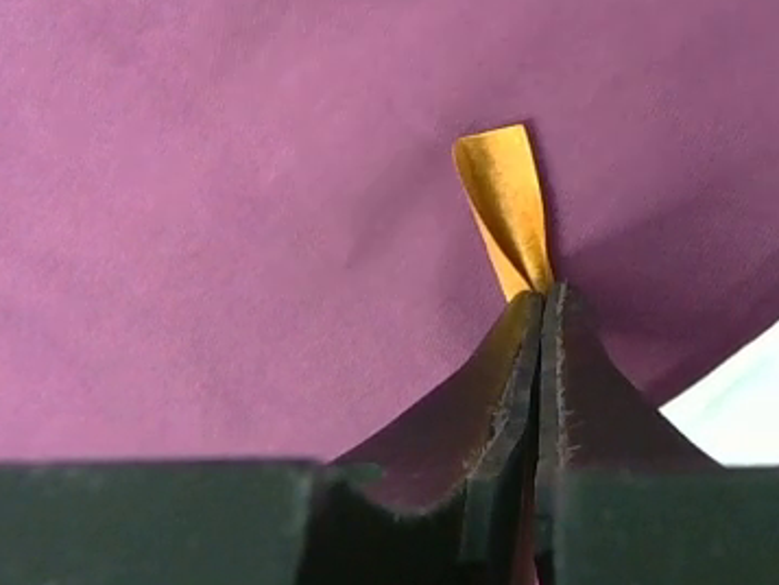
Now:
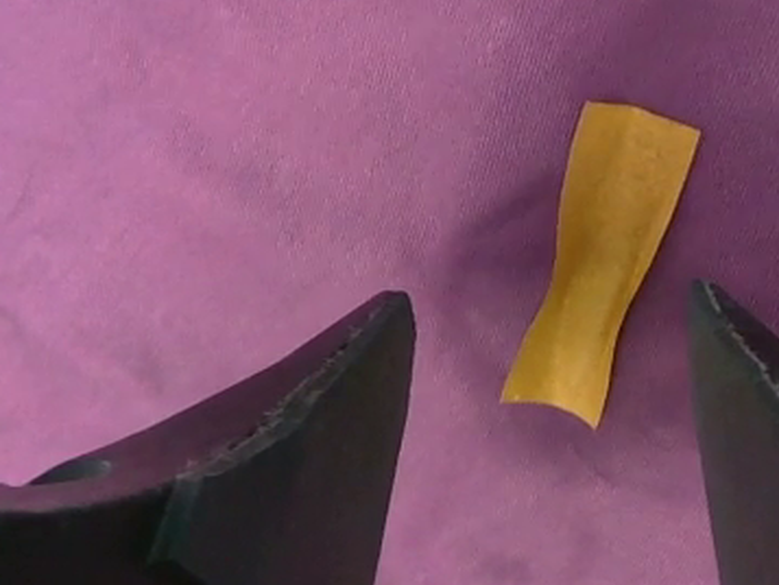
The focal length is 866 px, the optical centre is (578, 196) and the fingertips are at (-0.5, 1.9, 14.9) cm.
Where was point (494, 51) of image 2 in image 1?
[276, 176]
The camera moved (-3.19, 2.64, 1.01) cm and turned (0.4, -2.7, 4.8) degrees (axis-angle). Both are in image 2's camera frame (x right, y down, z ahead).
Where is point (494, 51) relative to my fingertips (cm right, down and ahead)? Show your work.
In image 1: (276, 176)
Lens distortion: small
Without the rotation = (276, 176) rotated by (-0.4, 2.7, -4.8) degrees = (321, 206)
Parallax in x = 321 - 494 = -173 px
Pixels from centre = 321 - 578 = -257 px
Depth = (focal length × move right - pixels from centre × move ahead) / parallax = (866 × (-3.19) - (-257) × 1.01) / (-173) = (-2762.54 - (-259.57)) / (-173) = -2502.97 / (-173) = 14.5 cm
Right of the camera = (x - centre x) × depth / focal length = (494 - 578) × 14.5 / 866 = -1.4 cm
Down from the camera = (y - centre y) × depth / focal length = (51 - 196) × 14.5 / 866 = -2.4 cm
Offset = (right, down, depth) - fingertips = (-1.4, -2.4, 14.5) - (-0.5, 1.9, 14.9) = (-0.9, -4.3, -0.4) cm
Between the fingers? no
